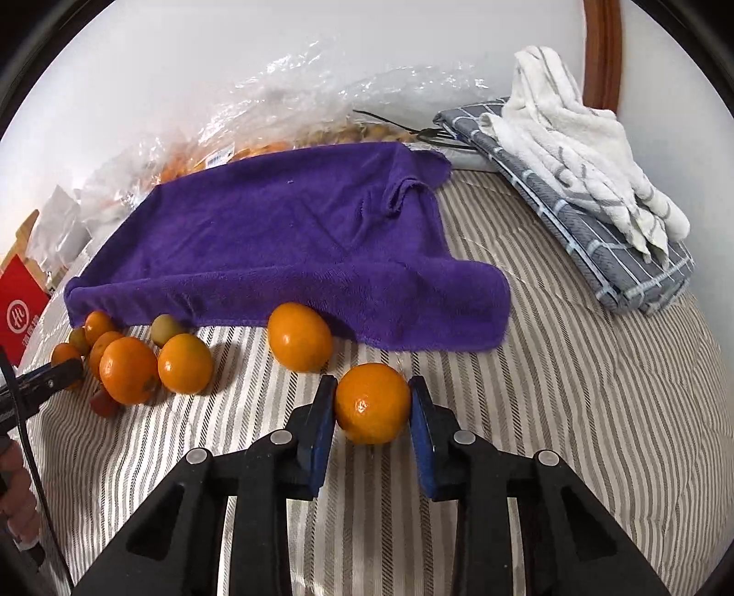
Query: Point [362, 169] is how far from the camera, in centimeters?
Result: About 25.6 cm from the camera.
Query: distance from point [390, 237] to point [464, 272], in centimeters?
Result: Straight line: 6.8 cm.
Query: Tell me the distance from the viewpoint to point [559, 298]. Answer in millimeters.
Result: 162 mm, roughly.
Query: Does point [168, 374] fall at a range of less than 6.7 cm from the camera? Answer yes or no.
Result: no
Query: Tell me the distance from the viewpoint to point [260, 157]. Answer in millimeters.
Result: Depth: 274 mm.
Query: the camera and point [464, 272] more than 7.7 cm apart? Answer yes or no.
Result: yes
